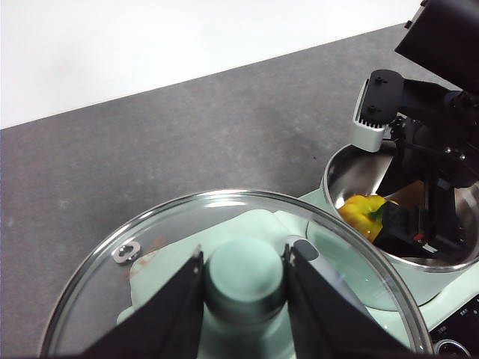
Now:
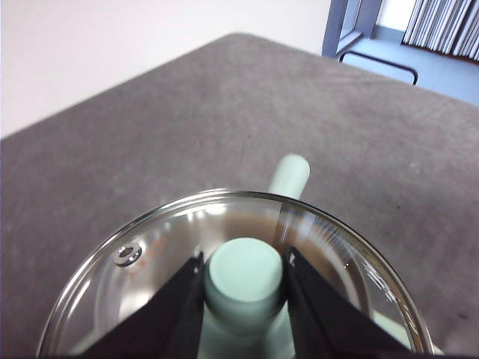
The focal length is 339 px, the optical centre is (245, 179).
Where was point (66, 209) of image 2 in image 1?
[262, 132]
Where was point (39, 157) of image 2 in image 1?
[245, 91]
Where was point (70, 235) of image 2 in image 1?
[263, 150]
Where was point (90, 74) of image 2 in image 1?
[290, 36]
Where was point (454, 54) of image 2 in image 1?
out of view
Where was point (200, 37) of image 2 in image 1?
[382, 19]
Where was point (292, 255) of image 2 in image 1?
on the gripper
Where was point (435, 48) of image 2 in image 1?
out of view
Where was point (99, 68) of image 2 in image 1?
[297, 32]
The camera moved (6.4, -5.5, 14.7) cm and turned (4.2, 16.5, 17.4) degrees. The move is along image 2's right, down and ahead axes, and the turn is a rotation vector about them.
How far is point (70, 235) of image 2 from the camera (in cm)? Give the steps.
Match in image 1: (263, 150)
Lens distortion: small
With the camera's turn undone = (263, 150) rotated by (-4.2, -16.5, -17.4) degrees = (159, 185)
Shift in x = 159 − 70 = 89 px
Pixels from centre = 159 − 245 = -86 px
Depth = (focal length × move right − pixels from centre × move ahead) / shift = (339 × 6.4 − (-86) × 14.7) / 89 = (2169.6 − (-1264.2)) / 89 = 3433.8 / 89 = 38.6 cm
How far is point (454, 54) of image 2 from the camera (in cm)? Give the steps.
Match in image 1: out of view, so can't triangulate
Depth by eye ≈ 257.0 cm
